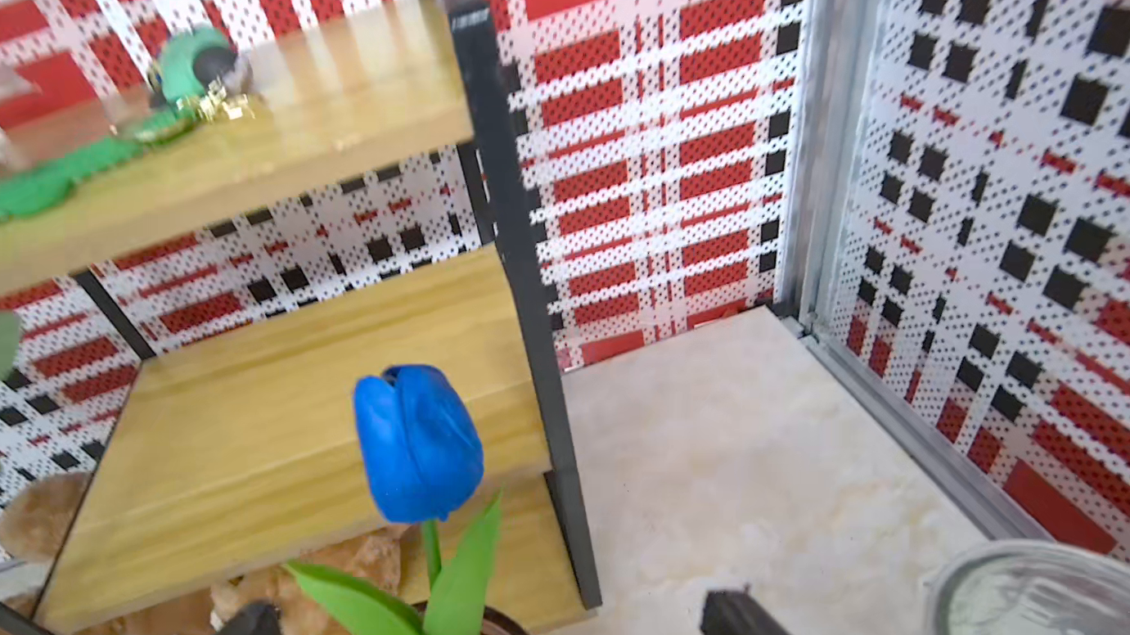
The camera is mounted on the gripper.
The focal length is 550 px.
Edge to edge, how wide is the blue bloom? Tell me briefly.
Just about 3.1 centimeters.

